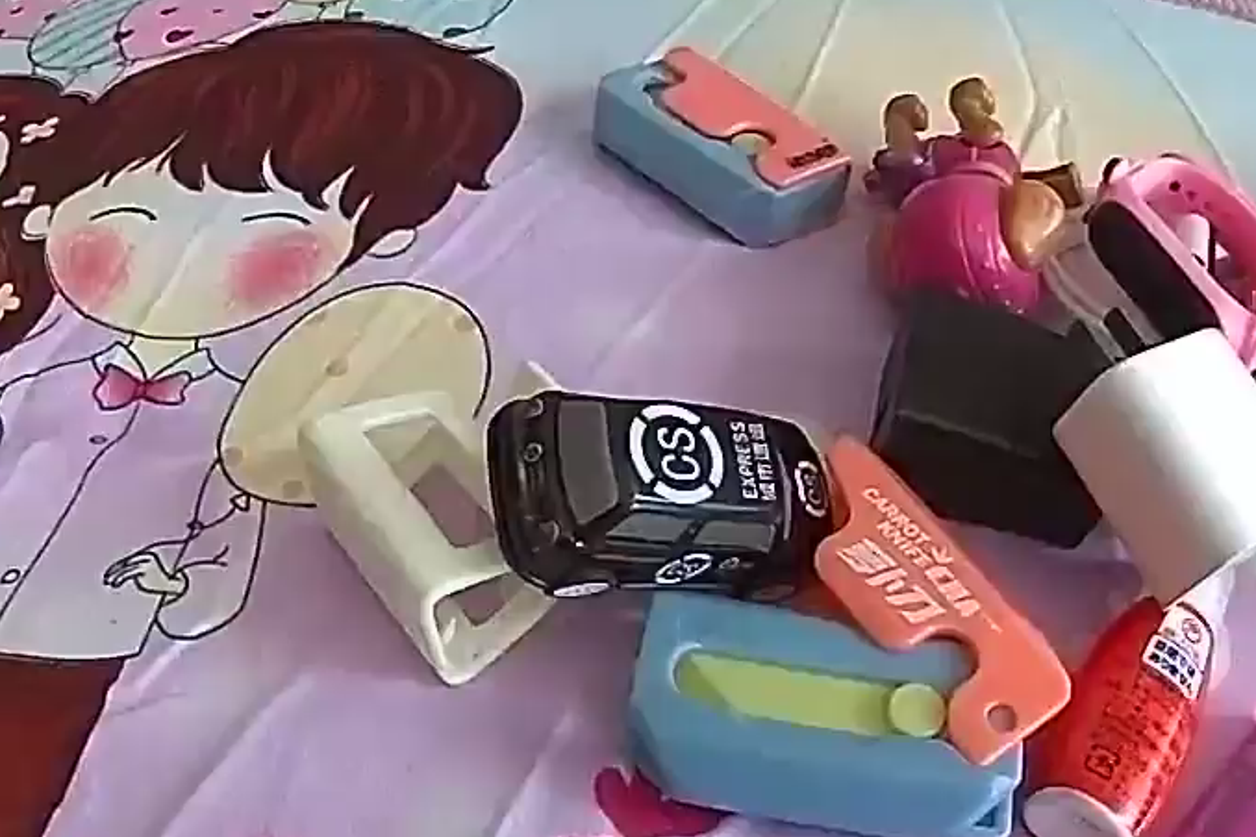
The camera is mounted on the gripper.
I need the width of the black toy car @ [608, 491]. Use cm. 3.3cm
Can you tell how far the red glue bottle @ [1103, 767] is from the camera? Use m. 0.179m
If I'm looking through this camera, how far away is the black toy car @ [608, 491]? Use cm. 18.0cm
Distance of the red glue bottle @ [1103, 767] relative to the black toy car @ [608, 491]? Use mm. 98mm
